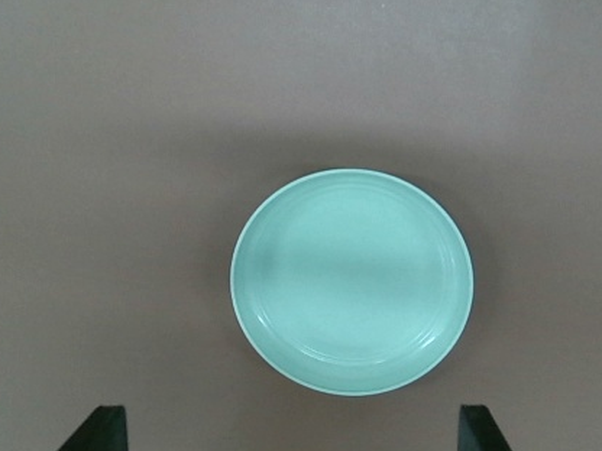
Operator: Would a 4.4 in slot accommodate the green plate @ 352,275 widthwise?
[A] Yes [B] No
Robot: B
Operator: Please report the distance between the lens and the green plate @ 352,275.
[A] 9 in [B] 19 in [C] 40 in [D] 85 in
Robot: B
